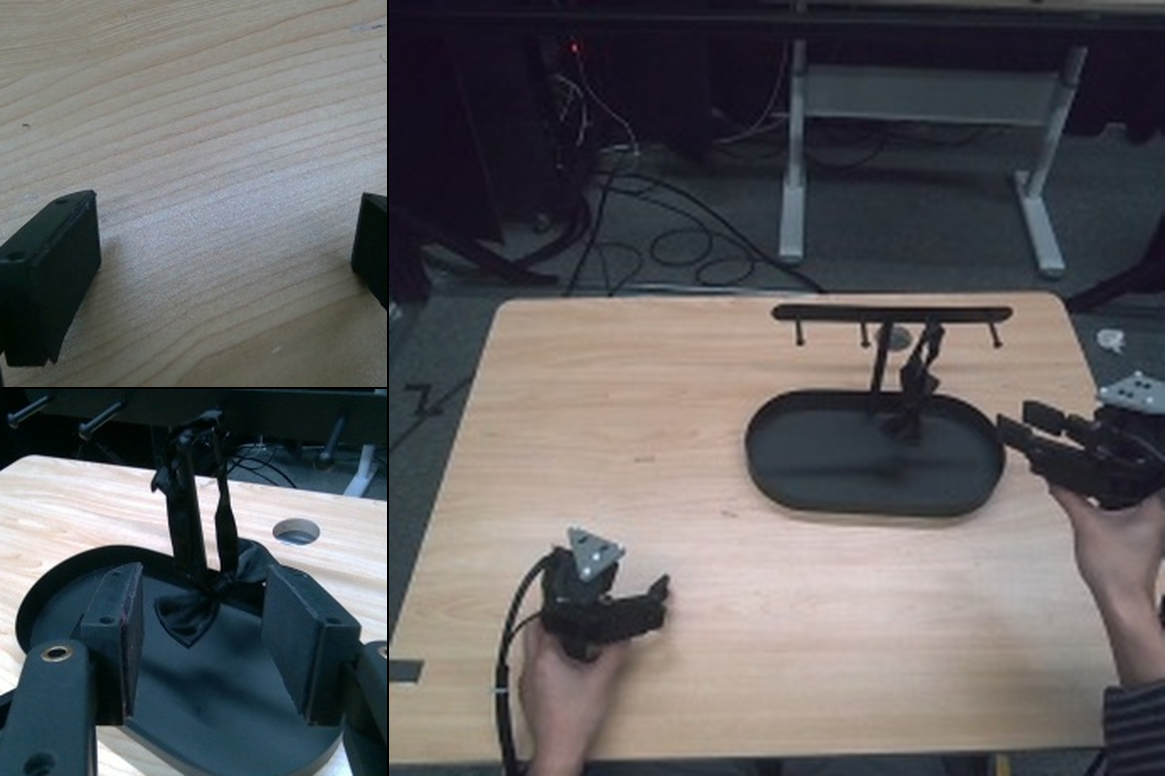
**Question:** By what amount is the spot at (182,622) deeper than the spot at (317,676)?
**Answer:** 0.178m.

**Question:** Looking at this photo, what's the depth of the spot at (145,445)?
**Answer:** 1.699m.

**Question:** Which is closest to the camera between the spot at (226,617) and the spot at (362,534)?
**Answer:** The spot at (226,617).

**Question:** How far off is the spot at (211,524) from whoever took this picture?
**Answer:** 0.440m.

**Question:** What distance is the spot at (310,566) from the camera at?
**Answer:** 0.367m.

